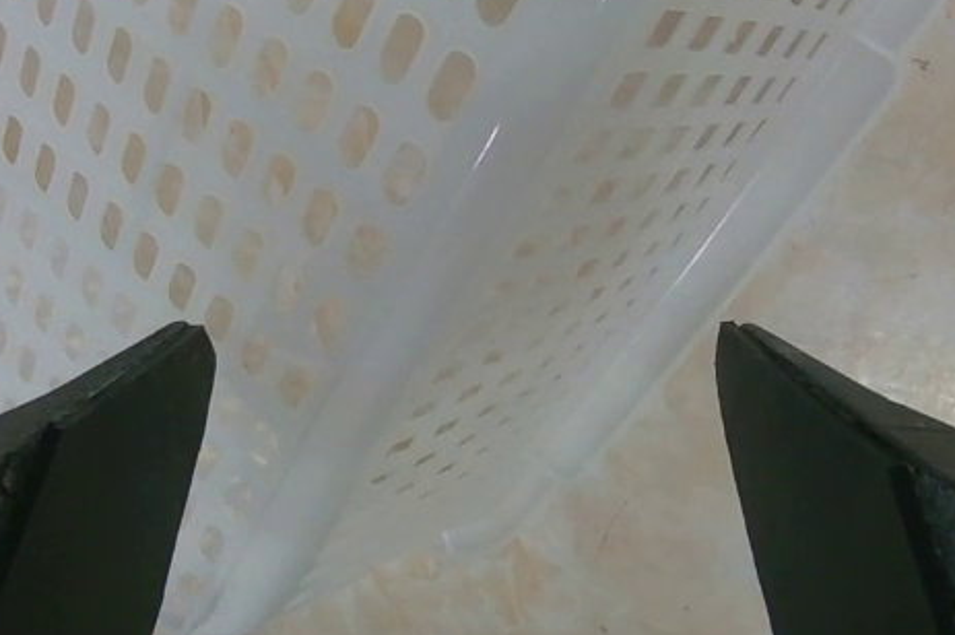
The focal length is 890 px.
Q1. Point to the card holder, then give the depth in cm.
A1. This photo doesn't show any card holder.

Q2. Can the camera see the perforated basket right now? Answer yes or no.
A2. yes

